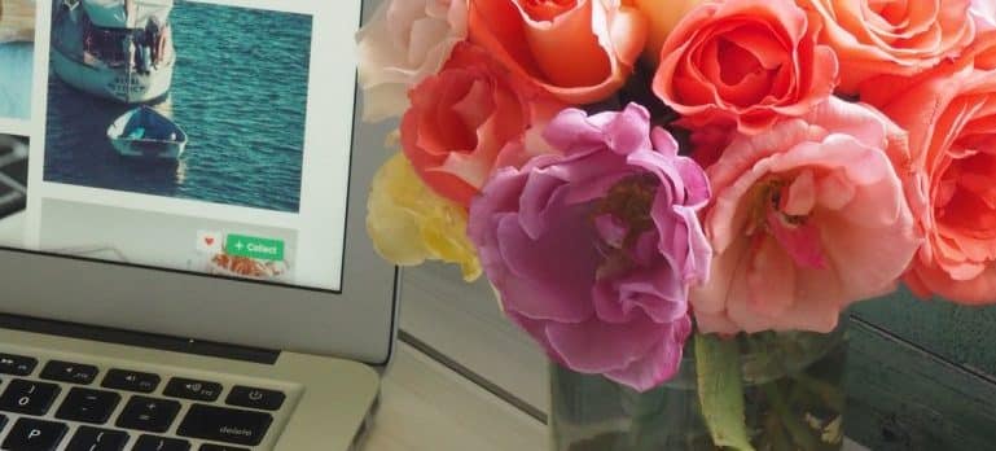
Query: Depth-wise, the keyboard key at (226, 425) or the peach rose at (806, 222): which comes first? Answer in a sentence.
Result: The peach rose is closer to the camera.
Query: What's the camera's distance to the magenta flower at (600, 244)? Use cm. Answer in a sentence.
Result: It's 45.6 centimeters away.
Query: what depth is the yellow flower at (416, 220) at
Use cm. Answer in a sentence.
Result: The yellow flower at (416, 220) sits about 51.1 centimeters away.
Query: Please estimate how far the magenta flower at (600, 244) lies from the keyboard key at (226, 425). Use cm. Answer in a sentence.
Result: The distance is about 18.6 centimeters.
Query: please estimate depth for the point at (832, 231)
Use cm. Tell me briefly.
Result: Close to 45.6 centimeters.
